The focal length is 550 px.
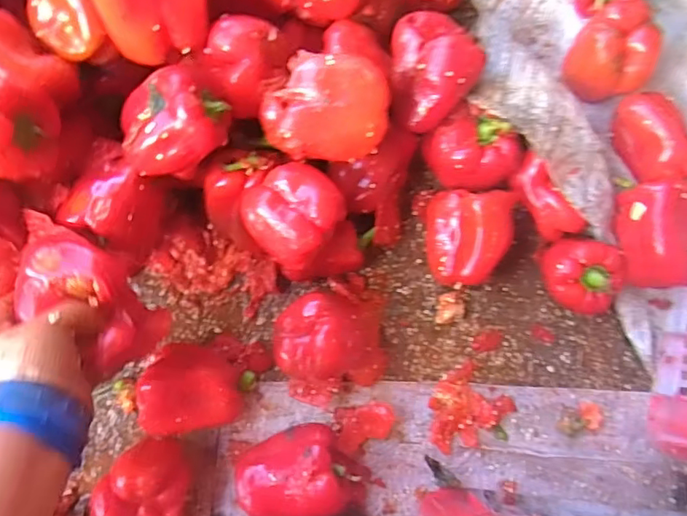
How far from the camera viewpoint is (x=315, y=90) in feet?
1.613

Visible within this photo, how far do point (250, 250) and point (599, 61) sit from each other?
412 millimetres

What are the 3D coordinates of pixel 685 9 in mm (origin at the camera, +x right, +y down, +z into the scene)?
(394, -285, 654)

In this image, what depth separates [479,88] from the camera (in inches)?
21.88

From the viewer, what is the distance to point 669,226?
54.2 cm

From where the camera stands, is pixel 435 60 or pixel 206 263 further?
pixel 206 263

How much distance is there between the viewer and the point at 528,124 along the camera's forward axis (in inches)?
21.32

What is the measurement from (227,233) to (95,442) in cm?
25.6

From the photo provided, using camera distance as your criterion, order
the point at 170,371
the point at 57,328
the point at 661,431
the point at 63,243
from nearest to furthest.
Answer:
the point at 57,328
the point at 63,243
the point at 170,371
the point at 661,431

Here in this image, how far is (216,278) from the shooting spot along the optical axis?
1.941 ft

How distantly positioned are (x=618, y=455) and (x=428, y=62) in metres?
0.450

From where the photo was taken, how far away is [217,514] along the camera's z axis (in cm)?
55.3

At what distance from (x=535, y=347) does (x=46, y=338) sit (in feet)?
1.555

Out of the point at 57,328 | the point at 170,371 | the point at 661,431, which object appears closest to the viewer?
the point at 57,328

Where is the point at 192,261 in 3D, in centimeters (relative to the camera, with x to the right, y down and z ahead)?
(-16.2, 0.4, 59.3)

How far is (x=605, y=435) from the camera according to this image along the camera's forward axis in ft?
1.942

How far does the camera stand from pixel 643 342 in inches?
23.29

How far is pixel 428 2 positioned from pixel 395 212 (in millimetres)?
228

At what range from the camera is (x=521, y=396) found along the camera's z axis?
59.0 centimetres

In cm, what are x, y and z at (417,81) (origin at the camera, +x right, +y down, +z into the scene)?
(7.0, -16.6, 53.4)

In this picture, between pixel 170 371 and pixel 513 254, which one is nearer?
pixel 170 371

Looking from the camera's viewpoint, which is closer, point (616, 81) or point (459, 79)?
point (459, 79)

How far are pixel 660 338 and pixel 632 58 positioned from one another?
296mm
